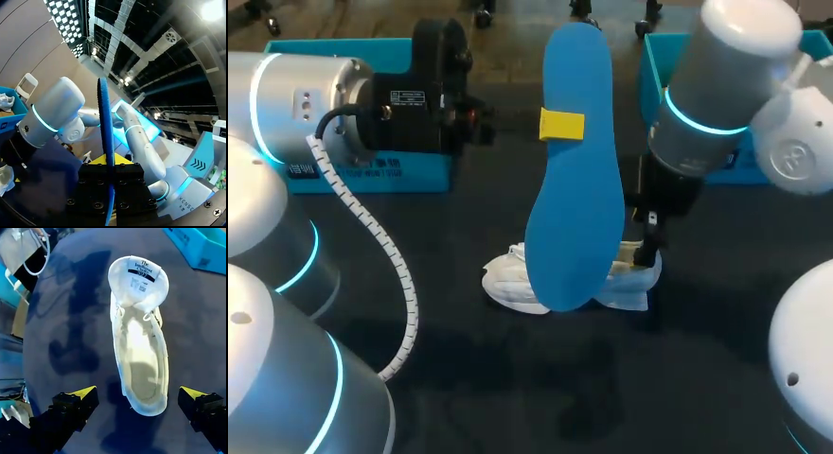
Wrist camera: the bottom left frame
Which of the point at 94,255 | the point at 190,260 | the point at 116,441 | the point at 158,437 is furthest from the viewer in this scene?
the point at 94,255

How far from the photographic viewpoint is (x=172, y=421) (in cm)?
19.2

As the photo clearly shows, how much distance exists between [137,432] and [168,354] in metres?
0.208

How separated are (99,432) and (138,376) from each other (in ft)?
0.617

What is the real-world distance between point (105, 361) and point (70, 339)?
114mm

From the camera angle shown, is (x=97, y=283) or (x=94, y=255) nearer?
(x=97, y=283)

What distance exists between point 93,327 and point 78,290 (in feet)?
0.461

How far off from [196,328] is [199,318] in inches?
1.17

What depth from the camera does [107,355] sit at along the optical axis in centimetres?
25.8

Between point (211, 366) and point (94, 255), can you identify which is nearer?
point (211, 366)

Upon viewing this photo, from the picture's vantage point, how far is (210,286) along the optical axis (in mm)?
236

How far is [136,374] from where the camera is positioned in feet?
0.735

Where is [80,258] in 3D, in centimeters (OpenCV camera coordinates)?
(-15.4, -33.1, 36.6)

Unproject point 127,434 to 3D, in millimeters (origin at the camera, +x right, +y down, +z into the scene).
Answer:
(21, 230, 209)

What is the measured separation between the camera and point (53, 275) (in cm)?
37.9

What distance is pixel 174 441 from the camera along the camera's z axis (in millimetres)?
175

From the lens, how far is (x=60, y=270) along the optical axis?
37.5 cm

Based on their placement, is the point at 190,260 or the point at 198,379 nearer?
the point at 198,379

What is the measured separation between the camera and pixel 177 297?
0.251 metres

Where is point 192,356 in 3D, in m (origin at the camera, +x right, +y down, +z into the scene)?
(0.183, 0.035, 0.214)

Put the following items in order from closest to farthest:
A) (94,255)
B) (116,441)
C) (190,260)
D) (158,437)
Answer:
(158,437), (116,441), (190,260), (94,255)

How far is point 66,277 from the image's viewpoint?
0.352m

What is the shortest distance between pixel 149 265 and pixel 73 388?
0.961 ft
